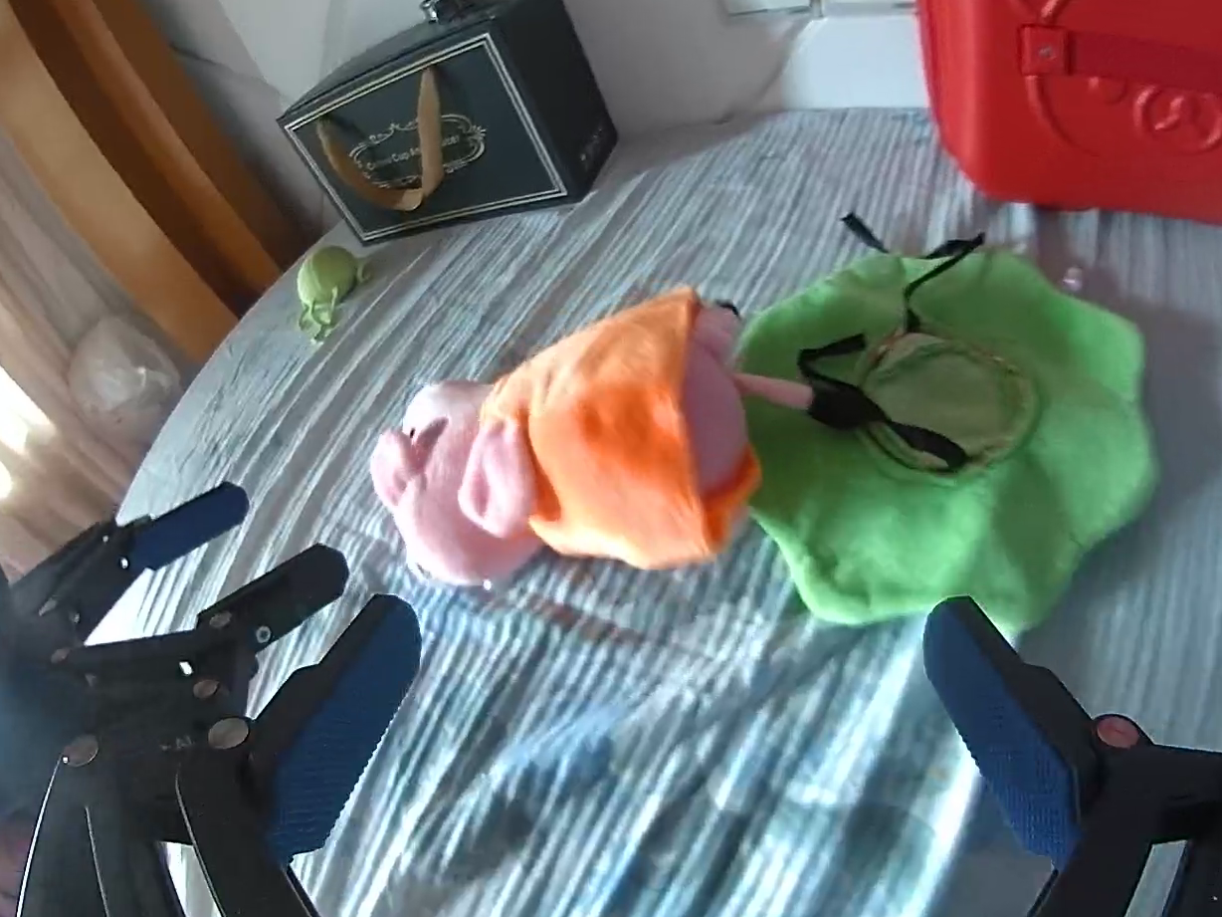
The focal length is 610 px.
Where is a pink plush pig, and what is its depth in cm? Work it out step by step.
Position in the image: (610, 448)
Edges: (556, 345), (641, 567)
Apparent span = sqrt((641 - 556)**2 + (567 - 345)**2) = 238 px
Real span ~ 9.2 cm
Distance = focal length * real span / apparent span = 610 * 9.2 / 238 = 23.6 cm
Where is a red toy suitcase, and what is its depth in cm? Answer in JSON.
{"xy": [1134, 40], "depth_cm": 20.5}
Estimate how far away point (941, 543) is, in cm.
21.6
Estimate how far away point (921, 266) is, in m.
0.318
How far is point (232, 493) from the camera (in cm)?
20.0
